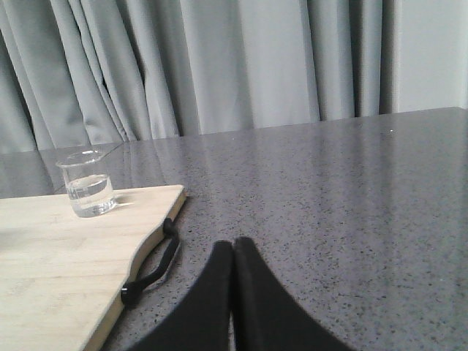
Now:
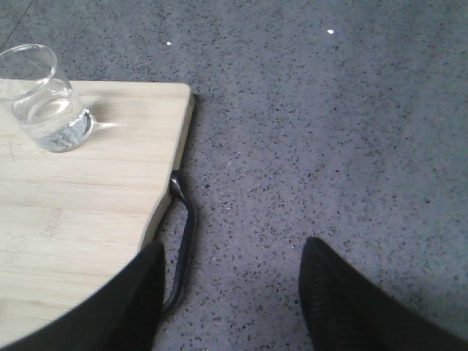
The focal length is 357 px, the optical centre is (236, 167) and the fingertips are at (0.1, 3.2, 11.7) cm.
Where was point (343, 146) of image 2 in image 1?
[285, 207]
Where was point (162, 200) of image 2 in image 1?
[157, 230]
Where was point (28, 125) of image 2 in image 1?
[75, 199]
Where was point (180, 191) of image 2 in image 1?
[171, 229]
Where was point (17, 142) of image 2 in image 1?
[61, 216]
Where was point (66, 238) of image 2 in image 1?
[86, 249]
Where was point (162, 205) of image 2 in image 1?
[157, 234]
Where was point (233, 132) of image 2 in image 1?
[211, 208]
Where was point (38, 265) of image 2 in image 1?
[63, 261]
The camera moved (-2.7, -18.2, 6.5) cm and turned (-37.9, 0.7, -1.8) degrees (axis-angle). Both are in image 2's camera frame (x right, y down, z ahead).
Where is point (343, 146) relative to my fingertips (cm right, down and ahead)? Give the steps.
In image 1: (285, 207)
Lens distortion: small
Without the rotation = (285, 207) rotated by (37.9, -0.7, 1.8) degrees = (291, -50)
Parallax in y = -50 - 146 = -196 px
Pixels from centre = -50 - 167 = -217 px
Depth = (focal length · move down - pixels from centre · move ahead) / parallax = (357 · (-18.2) - (-217) · 6.5) / (-196) = (-6497.4 - (-1410.5)) / (-196) = -5086.9 / (-196) = 26.0 cm
Right of the camera = (x - centre x) · depth / focal length = (343 - 236) · 26.0 / 357 = 7.8 cm
Down from the camera = (y - centre y) · depth / focal length = (146 - 167) · 26.0 / 357 = -1.5 cm
Offset = (right, down, depth) - fingertips = (7.8, -1.5, 26.0) - (0.1, 3.2, 11.7) = (7.7, -4.7, 14.3) cm
Between the fingers? no
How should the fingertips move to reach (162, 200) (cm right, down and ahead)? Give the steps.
In image 1: (157, 230)
Lens distortion: small
Without the rotation = (157, 230) rotated by (37.9, -0.7, 1.8) degrees = (145, -25)
Parallax in y = -25 - 200 = -225 px
Pixels from centre = -25 - 167 = -192 px
Depth = (focal length · move down - pixels from centre · move ahead) / parallax = (357 · (-18.2) - (-192) · 6.5) / (-225) = (-6497.4 - (-1248)) / (-225) = -5249.4 / (-225) = 23.3 cm
Right of the camera = (x - centre x) · depth / focal length = (162 - 236) · 23.3 / 357 = -4.8 cm
Down from the camera = (y - centre y) · depth / focal length = (200 - 167) · 23.3 / 357 = 2.2 cm
Offset = (right, down, depth) - fingertips = (-4.8, 2.2, 23.3) - (0.1, 3.2, 11.7) = (-4.9, -1.0, 11.6) cm
Between the fingers? no
